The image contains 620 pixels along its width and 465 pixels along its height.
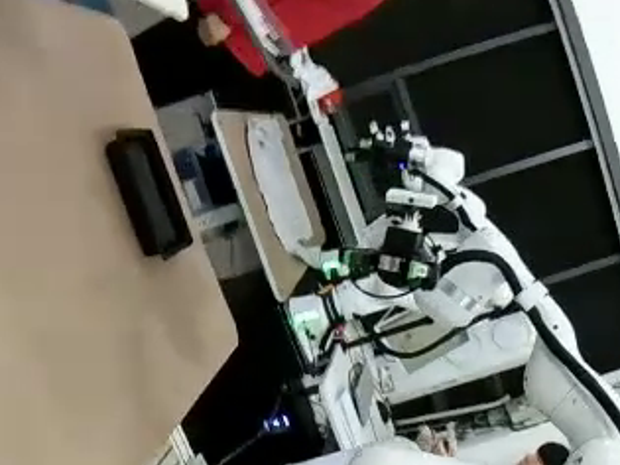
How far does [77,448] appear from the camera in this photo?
65.2 cm

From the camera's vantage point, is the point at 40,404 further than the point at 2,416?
Yes

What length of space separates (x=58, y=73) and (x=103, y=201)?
0.178 metres

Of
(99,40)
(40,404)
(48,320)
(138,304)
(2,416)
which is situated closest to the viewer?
(2,416)

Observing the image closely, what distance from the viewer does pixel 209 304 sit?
1.153 metres

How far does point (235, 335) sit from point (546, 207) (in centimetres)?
422.8

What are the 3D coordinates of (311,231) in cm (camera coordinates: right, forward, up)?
(0.7, 279.3, 0.5)

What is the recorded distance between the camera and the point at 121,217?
94.3 centimetres

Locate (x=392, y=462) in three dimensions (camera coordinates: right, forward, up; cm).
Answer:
(11.6, 98.1, -32.8)

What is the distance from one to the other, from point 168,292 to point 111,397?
0.896ft

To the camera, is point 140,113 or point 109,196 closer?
point 109,196

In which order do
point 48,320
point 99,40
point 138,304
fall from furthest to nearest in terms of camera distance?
point 99,40 > point 138,304 > point 48,320

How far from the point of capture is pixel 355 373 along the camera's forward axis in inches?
103.92

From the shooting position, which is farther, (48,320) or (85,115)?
(85,115)

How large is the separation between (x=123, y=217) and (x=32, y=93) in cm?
21.9

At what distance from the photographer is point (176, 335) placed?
987 millimetres

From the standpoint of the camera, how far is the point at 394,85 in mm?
4926

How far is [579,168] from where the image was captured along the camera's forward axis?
4899 millimetres

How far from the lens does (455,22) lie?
4.784 metres

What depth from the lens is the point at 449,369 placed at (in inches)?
149.20

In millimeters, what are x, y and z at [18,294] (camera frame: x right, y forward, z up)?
(-282, 649, -54)

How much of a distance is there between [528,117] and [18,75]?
4.561m

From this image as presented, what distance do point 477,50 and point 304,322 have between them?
3.266 m
